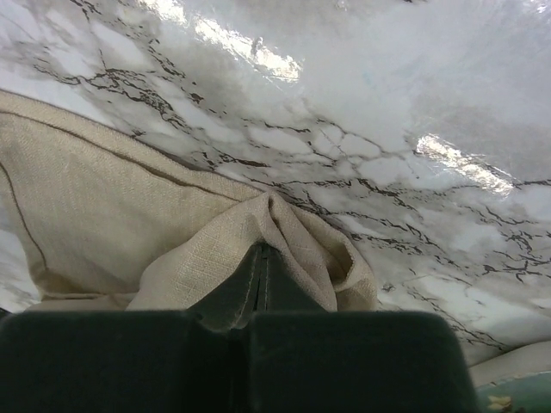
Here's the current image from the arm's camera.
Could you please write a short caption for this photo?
Gripper pinching beige fabric on marble
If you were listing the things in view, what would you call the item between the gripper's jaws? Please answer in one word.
Cloth
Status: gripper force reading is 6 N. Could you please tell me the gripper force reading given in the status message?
The gripper force reading is 6 N.
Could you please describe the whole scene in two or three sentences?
A black gripper reaches in from the bottom edge and pinches a folded piece of beige fabric. The fabric lies on a glossy white and grey marble-patterned surface with dark veins and bright reflections. Part of a green item with a pale border shows in the lower right corner.
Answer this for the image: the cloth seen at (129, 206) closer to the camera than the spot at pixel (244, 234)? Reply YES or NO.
NO.
